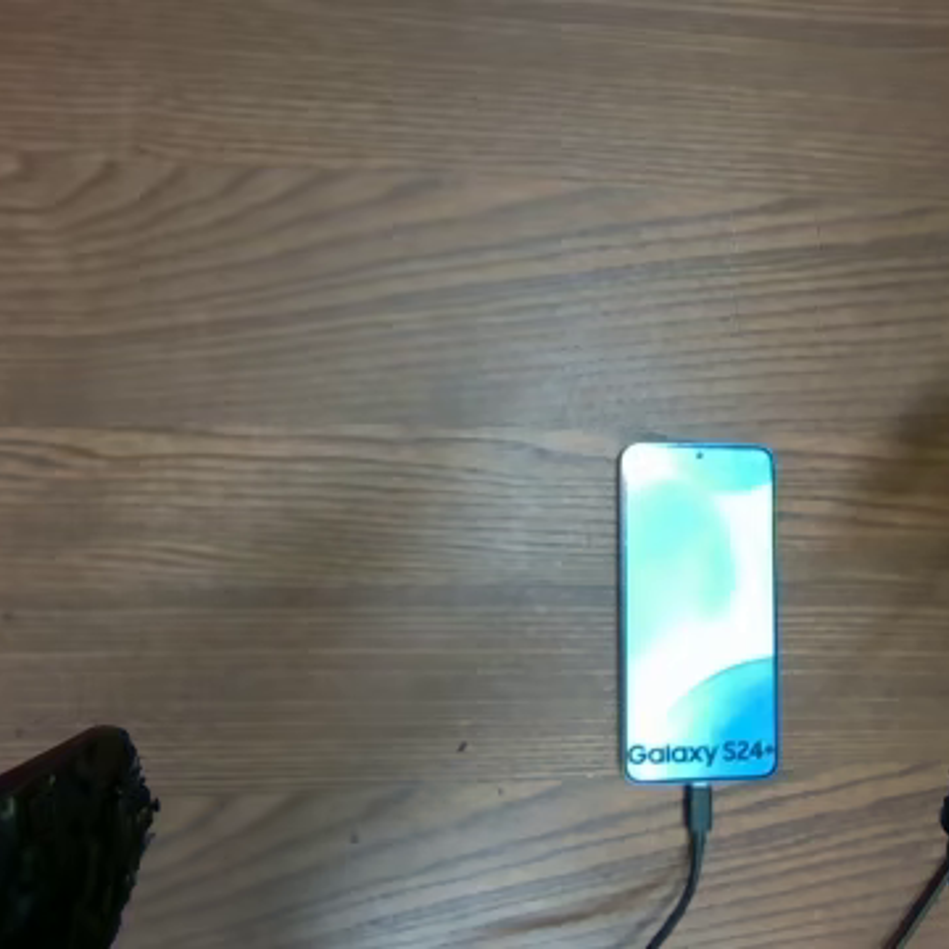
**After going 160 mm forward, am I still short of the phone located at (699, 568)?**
yes

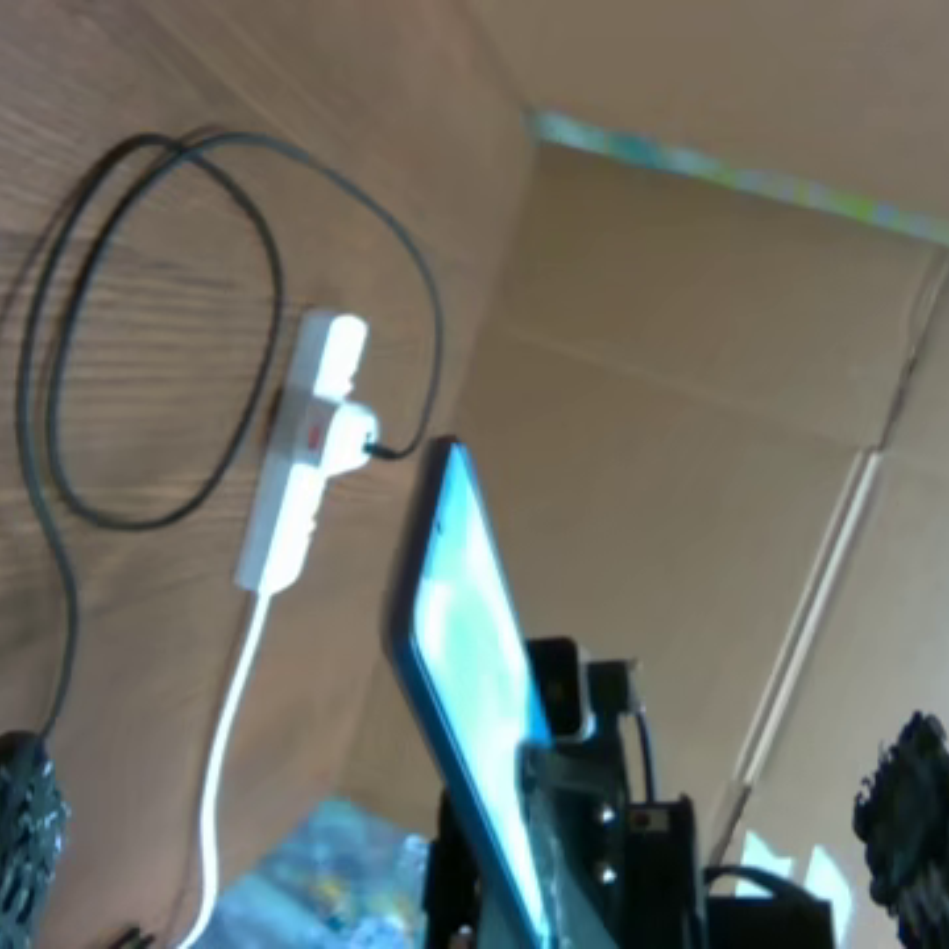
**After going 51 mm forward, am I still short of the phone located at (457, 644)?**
yes

